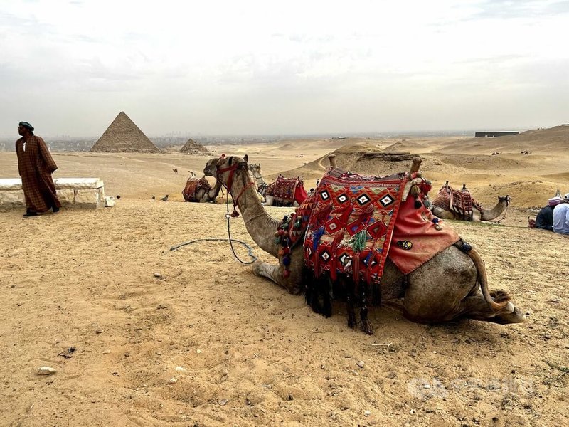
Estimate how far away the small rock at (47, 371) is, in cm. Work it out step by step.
Edges: (36, 370), (56, 371)
True size: about 14.5 cm
Apparent size = sqrt((56 - 36)^2 + (371 - 370)^2) = 20 px
Focal length: about 390 px
Depth = focal length * true size / apparent size = 390 * 14.5 / 20 = 282.8 cm
